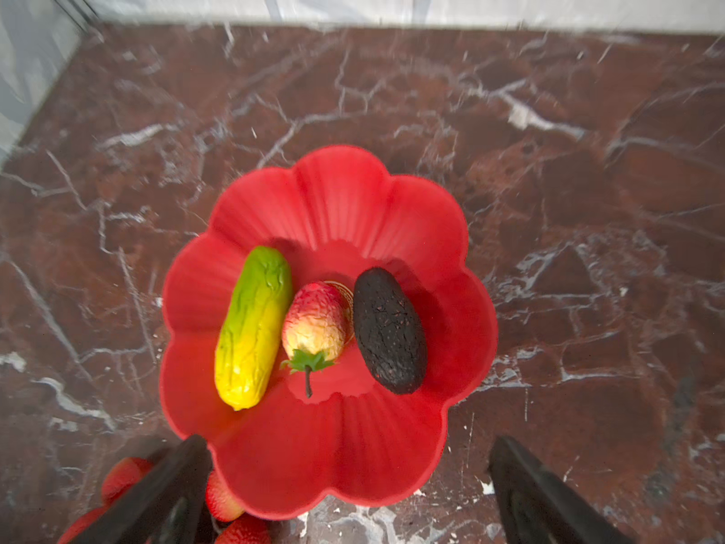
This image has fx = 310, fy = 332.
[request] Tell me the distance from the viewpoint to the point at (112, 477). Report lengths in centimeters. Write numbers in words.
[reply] twenty-three centimetres
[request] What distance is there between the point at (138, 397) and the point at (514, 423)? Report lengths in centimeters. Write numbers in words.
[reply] thirty-three centimetres
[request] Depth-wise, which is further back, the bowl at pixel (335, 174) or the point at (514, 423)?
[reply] the bowl at pixel (335, 174)
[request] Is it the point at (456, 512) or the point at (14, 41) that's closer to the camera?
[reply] the point at (456, 512)
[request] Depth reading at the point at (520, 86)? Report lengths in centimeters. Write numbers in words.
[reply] thirty-one centimetres
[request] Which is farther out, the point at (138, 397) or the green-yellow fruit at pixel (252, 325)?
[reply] the point at (138, 397)
